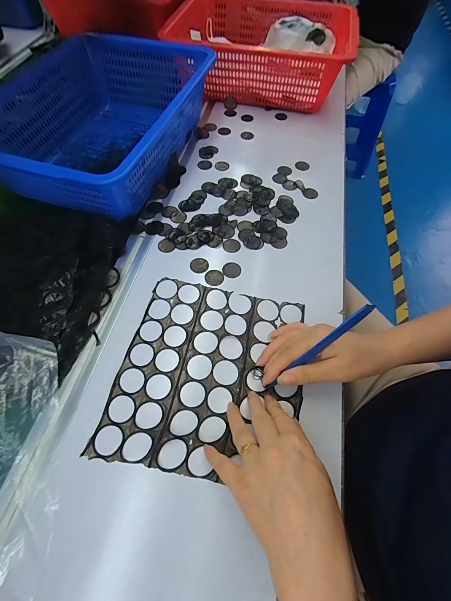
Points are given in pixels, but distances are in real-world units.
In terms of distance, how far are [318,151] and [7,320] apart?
60.4 cm

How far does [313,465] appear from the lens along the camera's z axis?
0.228m

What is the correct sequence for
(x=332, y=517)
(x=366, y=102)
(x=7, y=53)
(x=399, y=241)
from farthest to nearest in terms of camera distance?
(x=366, y=102)
(x=399, y=241)
(x=7, y=53)
(x=332, y=517)

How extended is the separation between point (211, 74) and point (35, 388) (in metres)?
0.657

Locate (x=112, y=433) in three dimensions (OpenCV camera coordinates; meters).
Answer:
(-0.123, 0.146, 0.307)

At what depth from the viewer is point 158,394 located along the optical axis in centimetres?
32.8

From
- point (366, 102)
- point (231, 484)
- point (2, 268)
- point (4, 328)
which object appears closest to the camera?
point (231, 484)

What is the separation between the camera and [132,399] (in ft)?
1.068

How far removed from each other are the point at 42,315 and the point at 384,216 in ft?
5.274

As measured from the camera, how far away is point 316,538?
19.5cm

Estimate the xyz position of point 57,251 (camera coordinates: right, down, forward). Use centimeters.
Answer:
(-24.4, -7.1, 41.1)

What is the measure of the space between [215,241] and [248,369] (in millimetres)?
211

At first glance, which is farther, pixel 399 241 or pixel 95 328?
pixel 399 241

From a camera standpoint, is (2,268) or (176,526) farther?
(2,268)

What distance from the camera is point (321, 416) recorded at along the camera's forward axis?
1.077 feet

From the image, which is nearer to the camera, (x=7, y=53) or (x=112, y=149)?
(x=112, y=149)

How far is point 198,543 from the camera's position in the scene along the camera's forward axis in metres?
0.263

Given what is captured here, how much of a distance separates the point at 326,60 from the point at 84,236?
1.745 ft

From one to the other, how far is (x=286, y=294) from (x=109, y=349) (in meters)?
0.249

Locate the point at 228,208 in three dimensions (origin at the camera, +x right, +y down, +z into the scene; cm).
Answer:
(0.5, -15.7, 48.0)

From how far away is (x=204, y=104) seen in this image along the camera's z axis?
655 mm

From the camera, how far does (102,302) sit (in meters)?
0.388

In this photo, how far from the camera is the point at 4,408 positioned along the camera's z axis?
0.239 m
